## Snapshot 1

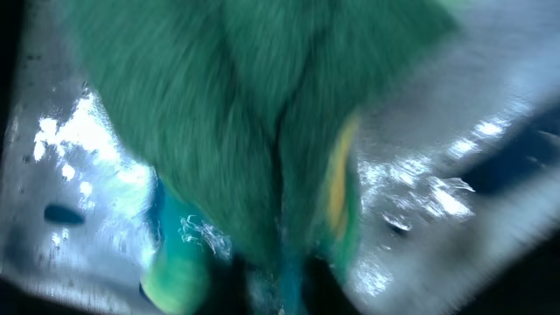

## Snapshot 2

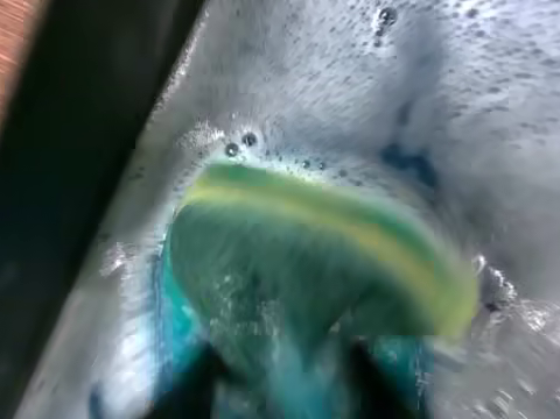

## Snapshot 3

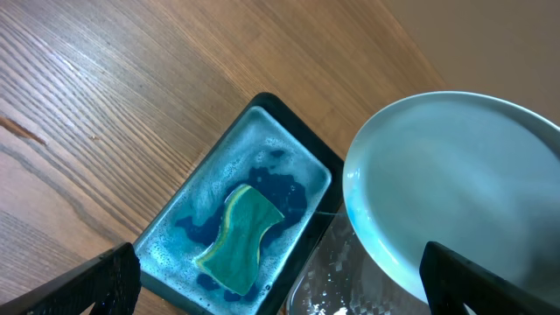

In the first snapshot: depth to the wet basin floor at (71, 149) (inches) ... 3.5
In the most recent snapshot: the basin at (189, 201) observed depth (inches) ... 13.6
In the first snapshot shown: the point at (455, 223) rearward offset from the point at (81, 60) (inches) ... 1.3
